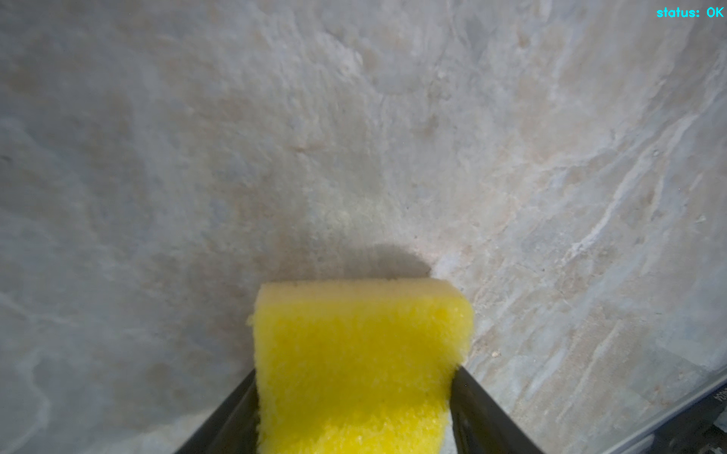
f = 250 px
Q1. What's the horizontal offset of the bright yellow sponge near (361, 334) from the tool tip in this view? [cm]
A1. 0.2 centimetres right

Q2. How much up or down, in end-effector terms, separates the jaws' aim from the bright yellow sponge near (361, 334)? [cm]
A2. 2.9 centimetres up

